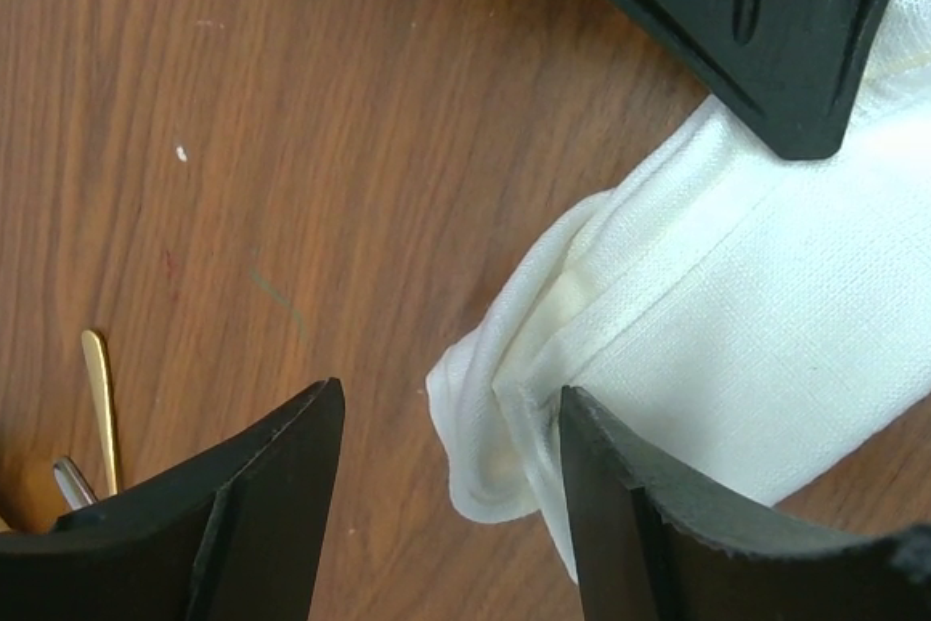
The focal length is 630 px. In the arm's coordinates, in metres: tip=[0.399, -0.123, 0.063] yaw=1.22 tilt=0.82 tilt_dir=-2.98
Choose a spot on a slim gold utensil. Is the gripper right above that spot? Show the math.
Slim gold utensil: at (97, 361)
Where the gripper would land: (482, 380)
Error right in the image ≈ -0.196 m
Error up in the image ≈ -0.024 m, after correcting for the viewing angle (in raw pixels, the point is above the landing spot)
Image right, in the arm's axes = (cos(yaw), sin(yaw)) = (cos(1.22), sin(1.22)) = (0.344, 0.939)
Image up, in the arm's axes = (-sin(yaw), cos(yaw)) = (-0.939, 0.344)
Move = error right * image right + error up * image up = -0.196 * (0.344, 0.939) + (-0.024) * (-0.939, 0.344) = (-0.045, -0.192) m
New position = tip + move = (0.399, -0.123) + (-0.045, -0.192) = (0.354, -0.315) m
Distance to move = sqrt((-0.045)^2 + (-0.192)^2) = 0.197 m
Lined up (within 0.02 m)? 0.197 >= 0.02, so no
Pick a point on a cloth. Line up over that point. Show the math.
Cloth: at (756, 307)
Where the gripper would land: (482, 380)
Error right in the image ≈ 0.063 m
Error up in the image ≈ 0.022 m
Image right, in the arm's axes = (cos(yaw), sin(yaw)) = (cos(1.22), sin(1.22)) = (0.344, 0.939)
Image up, in the arm's axes = (-sin(yaw), cos(yaw)) = (-0.939, 0.344)
Move = error right * image right + error up * image up = 0.063 * (0.344, 0.939) + 0.022 * (-0.939, 0.344) = (0.001, 0.067) m
New position = tip + move = (0.399, -0.123) + (0.001, 0.067) = (0.400, -0.056) m
Distance to move = sqrt(0.001^2 + 0.067^2) = 0.067 m
Lined up to begin with (within 0.02 m)? 0.067 >= 0.02, so no
